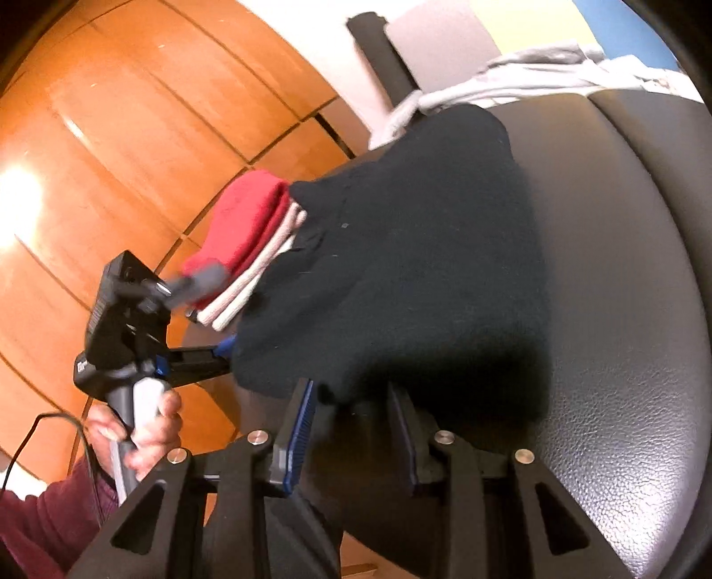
What's the z-distance of point 150,398 from the camera? Round it. Spell it out.
Sixteen centimetres
Camera-to-point 172,227 range? Round it. Spell it out.
Seventy-seven centimetres
which one is more distant point 466,512 or point 573,209
Point 573,209
Give me the depth of point 248,292. Round it. Spell it out.
Forty-one centimetres
